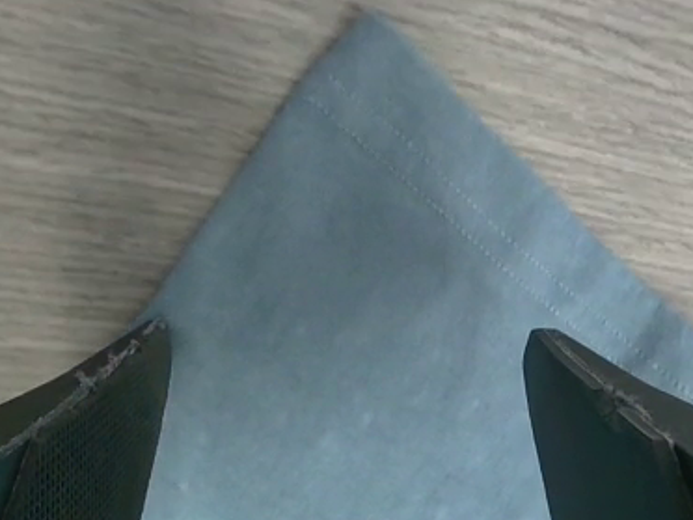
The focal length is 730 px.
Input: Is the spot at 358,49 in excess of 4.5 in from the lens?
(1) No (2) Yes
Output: (2)
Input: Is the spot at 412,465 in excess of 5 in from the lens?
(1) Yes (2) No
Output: (1)
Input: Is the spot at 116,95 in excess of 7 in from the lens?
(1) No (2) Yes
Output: (1)
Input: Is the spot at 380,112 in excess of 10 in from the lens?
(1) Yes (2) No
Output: (2)
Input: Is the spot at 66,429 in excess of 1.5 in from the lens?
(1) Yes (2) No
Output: (1)
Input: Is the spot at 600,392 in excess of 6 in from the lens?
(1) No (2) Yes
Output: (1)
